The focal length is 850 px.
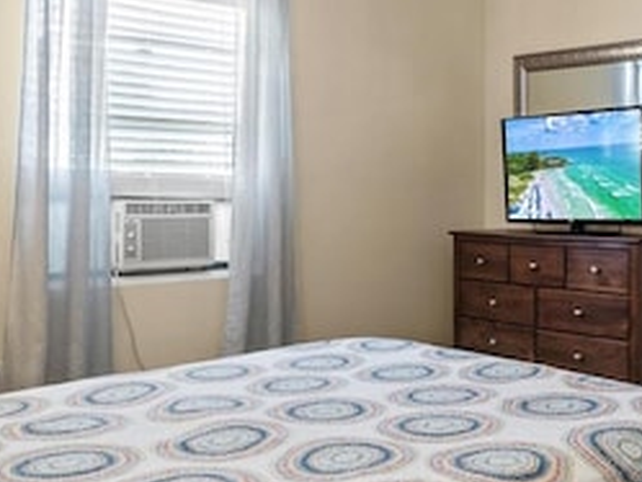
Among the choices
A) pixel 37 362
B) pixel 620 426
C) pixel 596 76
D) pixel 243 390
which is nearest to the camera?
pixel 620 426

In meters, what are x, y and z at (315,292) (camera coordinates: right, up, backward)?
(0.00, -0.25, -4.24)

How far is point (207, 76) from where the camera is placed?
398 centimetres

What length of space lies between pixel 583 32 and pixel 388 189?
132 centimetres

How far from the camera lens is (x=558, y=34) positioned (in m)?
4.40

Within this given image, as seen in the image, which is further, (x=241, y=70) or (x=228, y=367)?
(x=241, y=70)

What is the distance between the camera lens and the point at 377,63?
174 inches

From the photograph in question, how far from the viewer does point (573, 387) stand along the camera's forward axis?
2.27 metres

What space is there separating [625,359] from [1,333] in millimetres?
2473

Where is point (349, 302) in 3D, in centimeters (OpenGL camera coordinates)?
(16, -31, -436)

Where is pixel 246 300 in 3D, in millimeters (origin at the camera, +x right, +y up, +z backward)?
(-304, -259, -3930)

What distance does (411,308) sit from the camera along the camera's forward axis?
4581 millimetres

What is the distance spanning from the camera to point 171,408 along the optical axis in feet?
7.56

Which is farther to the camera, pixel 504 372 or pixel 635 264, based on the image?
pixel 635 264

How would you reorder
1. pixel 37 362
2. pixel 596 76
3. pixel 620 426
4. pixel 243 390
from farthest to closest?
1. pixel 596 76
2. pixel 37 362
3. pixel 243 390
4. pixel 620 426

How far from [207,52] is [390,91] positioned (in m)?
0.99

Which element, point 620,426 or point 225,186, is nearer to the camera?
point 620,426

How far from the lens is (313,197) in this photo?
4212 millimetres

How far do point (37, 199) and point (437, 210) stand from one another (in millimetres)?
2068

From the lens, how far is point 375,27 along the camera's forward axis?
439cm

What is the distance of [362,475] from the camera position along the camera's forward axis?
1.66 m

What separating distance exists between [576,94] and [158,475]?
3.22 m

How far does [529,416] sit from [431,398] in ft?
1.04
